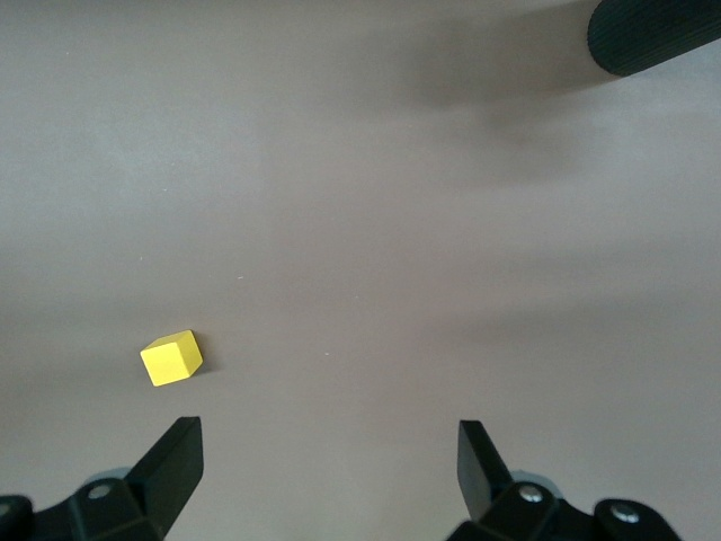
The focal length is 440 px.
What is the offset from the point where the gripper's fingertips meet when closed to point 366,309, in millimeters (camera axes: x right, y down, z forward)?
(15, -11, 411)

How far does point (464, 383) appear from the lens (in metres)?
0.594

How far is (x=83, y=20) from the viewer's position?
50.8cm

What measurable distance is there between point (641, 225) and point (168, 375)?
62.5 centimetres

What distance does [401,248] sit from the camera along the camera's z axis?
1.832 feet

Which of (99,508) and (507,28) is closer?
(99,508)

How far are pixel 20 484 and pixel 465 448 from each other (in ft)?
2.506

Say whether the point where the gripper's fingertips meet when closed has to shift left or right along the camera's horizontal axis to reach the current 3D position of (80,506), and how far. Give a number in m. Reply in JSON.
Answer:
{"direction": "left", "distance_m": 0.057}

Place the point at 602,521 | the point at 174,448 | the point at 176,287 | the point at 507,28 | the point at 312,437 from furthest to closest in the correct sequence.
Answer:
the point at 312,437
the point at 176,287
the point at 507,28
the point at 174,448
the point at 602,521

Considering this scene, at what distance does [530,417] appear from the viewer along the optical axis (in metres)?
0.603

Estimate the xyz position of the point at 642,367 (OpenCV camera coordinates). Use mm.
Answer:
(380, 130, 588)

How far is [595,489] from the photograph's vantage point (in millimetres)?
624

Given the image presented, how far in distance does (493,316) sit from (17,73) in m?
0.660

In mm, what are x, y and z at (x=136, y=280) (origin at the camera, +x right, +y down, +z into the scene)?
(-297, 10, 569)

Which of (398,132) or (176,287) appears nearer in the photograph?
(398,132)

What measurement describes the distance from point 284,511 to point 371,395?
8.85 inches

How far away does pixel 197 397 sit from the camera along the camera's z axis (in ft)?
1.971

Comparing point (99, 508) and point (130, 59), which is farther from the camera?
point (130, 59)

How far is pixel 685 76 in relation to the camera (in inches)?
20.37

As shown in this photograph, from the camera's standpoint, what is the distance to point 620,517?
0.308ft

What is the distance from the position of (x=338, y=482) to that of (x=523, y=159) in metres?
0.508

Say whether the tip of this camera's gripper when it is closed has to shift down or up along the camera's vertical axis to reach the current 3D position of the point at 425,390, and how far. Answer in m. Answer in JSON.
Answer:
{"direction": "down", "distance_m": 0.102}

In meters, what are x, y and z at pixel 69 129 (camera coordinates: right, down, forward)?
(-0.362, -0.176, 0.532)

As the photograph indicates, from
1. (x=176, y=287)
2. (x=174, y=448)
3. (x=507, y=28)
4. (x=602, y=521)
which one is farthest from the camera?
(x=176, y=287)

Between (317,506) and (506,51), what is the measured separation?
0.660 metres

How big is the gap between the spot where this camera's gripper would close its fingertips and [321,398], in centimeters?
45.3

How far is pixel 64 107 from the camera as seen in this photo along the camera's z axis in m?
0.527
